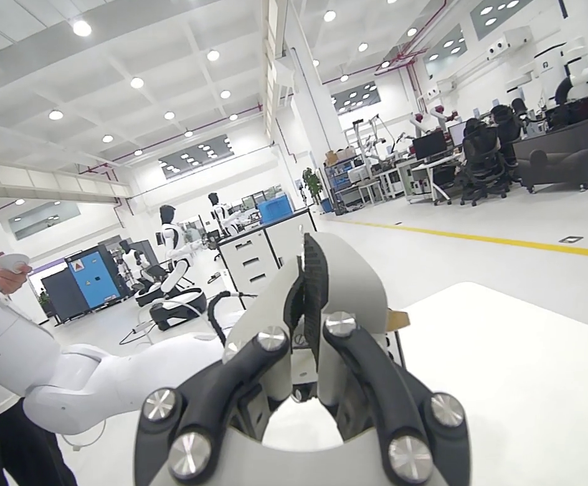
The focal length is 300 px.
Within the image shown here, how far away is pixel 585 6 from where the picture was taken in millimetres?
3503

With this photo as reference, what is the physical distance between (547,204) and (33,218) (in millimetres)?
8564

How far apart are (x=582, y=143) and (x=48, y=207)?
8.618 m

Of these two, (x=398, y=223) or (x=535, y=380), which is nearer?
(x=535, y=380)

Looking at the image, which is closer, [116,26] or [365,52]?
[116,26]

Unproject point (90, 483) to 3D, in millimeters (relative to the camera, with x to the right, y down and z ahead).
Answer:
(-1157, 1364, 1528)

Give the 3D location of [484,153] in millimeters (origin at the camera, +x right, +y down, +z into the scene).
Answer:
(2517, -1183, 3881)

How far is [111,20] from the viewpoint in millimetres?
3301

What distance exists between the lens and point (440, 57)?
20.476 ft

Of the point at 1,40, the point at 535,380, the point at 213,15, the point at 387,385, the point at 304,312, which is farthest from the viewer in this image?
the point at 213,15

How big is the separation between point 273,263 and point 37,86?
4.172m

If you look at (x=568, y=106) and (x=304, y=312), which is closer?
(x=304, y=312)

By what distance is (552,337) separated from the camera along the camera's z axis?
0.415m

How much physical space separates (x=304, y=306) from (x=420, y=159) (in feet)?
17.166

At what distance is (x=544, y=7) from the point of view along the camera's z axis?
407.2cm

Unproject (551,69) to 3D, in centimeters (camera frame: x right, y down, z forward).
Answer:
(293.8, -197.8, 325.1)

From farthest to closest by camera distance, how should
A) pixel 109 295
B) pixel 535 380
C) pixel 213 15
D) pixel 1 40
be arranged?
pixel 109 295, pixel 213 15, pixel 1 40, pixel 535 380

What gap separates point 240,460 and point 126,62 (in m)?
5.301

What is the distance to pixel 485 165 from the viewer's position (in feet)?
12.885

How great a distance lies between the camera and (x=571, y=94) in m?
3.084

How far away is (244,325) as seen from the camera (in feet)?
0.323

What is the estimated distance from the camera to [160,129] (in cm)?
622.3

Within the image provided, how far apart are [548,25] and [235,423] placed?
640.0 centimetres
